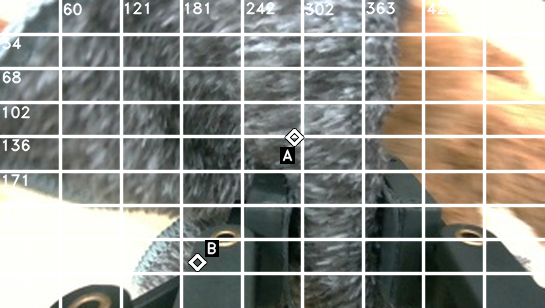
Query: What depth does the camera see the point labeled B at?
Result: 2.6 inches
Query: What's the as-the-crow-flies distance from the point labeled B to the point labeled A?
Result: 1.3 inches
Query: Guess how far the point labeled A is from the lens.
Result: 3.1 inches
